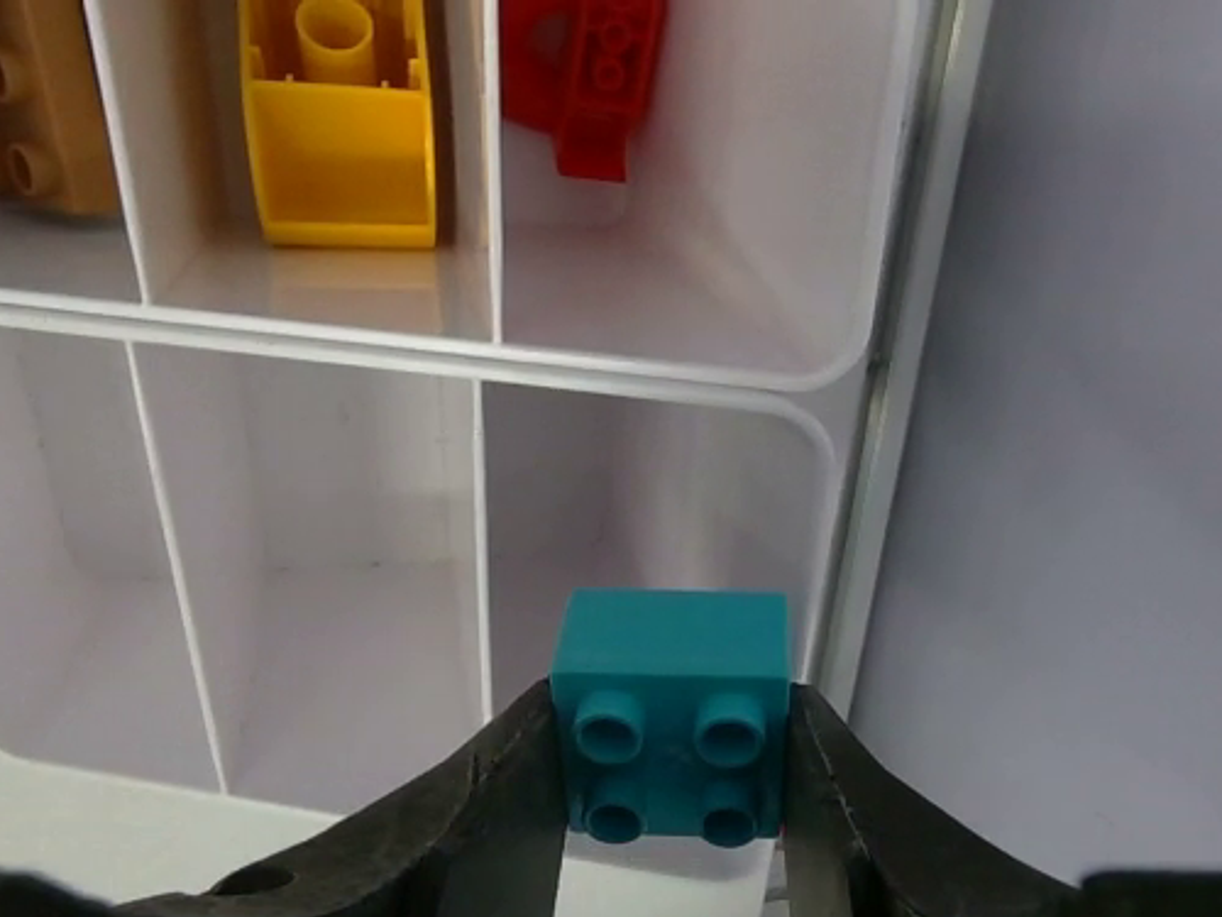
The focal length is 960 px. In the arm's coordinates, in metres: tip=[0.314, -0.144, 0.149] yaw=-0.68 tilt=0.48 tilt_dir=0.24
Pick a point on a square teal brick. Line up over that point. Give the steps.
Square teal brick: pixel (670, 683)
Going straight down, the gripper lands at: (674, 701)
Error right in the picture ≈ -0.003 m
Error up in the picture ≈ 0.012 m
Picture right, in the arm's axes = (cos(yaw), sin(yaw)) = (cos(-0.68), sin(-0.68)) = (0.778, -0.629)
Picture up, in the arm's axes = (-sin(yaw), cos(yaw)) = (0.629, 0.778)
Move = error right × picture right + error up × picture up = -0.003 × (0.778, -0.629) + 0.012 × (0.629, 0.778) = (0.005, 0.011) m
Goal = tip + move = (0.314, -0.144) + (0.005, 0.011) = (0.319, -0.133) m
Length of the move = √(0.005² + 0.011²) = 0.012 m
Already lined up (within 0.02 m)? 0.012 < 0.02, so yes
